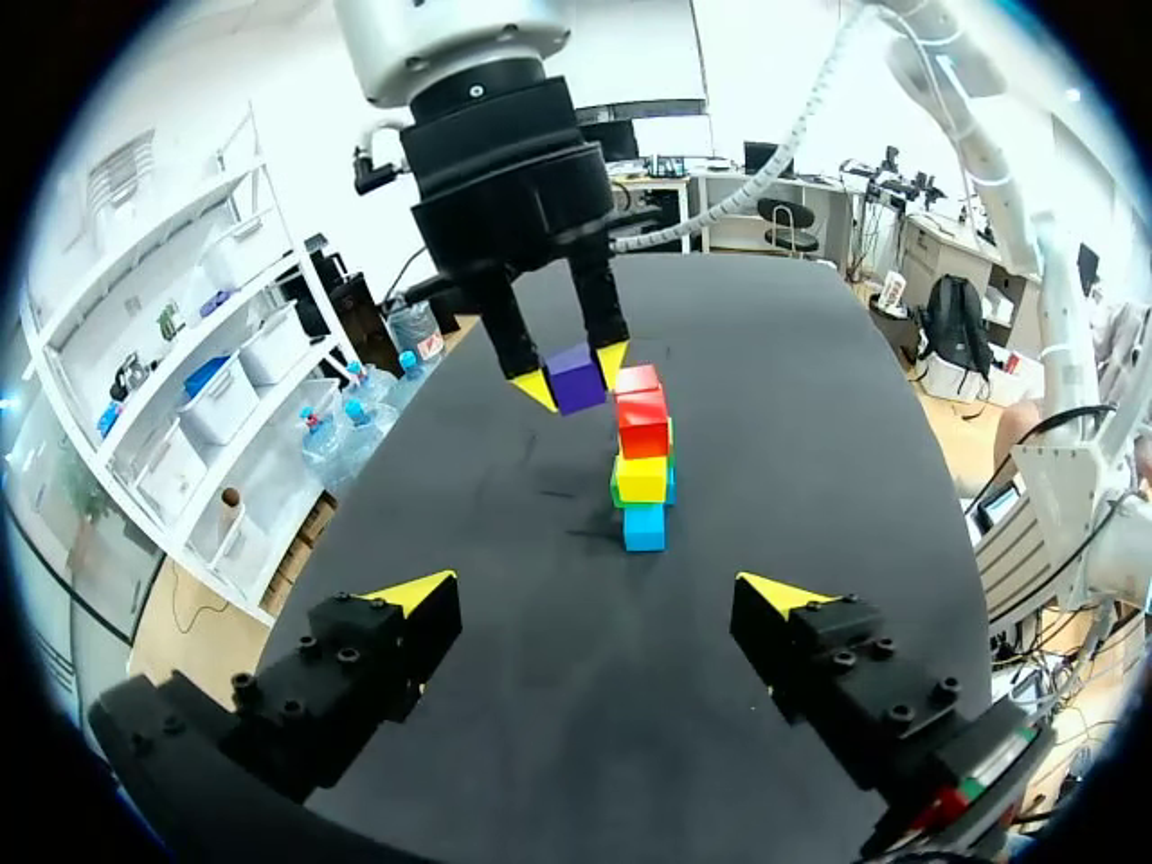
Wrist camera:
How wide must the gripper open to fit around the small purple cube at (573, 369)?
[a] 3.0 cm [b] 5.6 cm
a
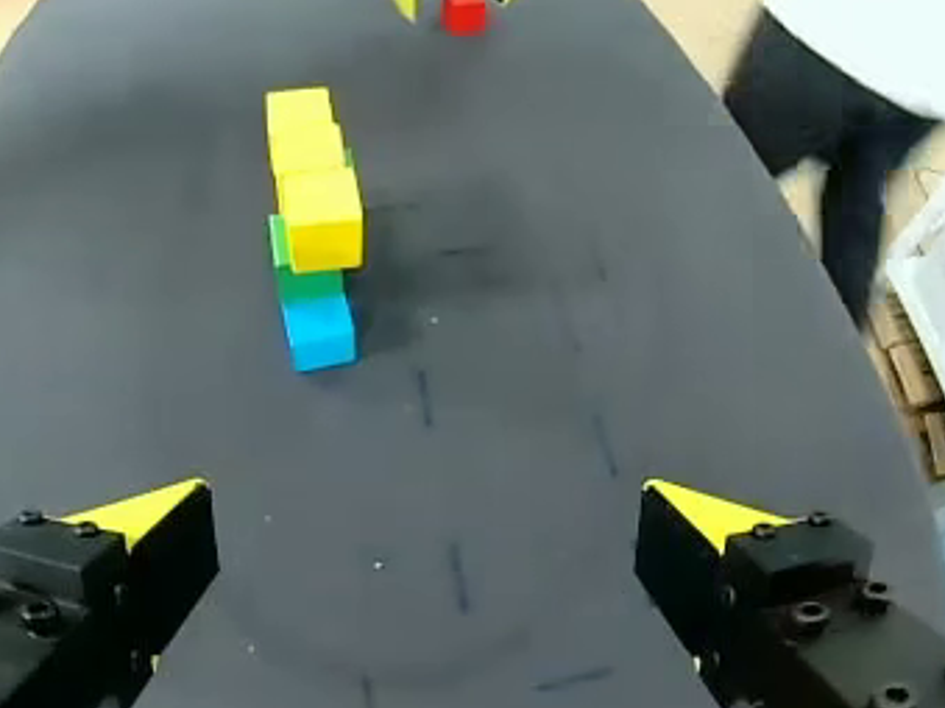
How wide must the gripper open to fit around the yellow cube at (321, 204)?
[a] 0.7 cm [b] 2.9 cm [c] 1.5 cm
b
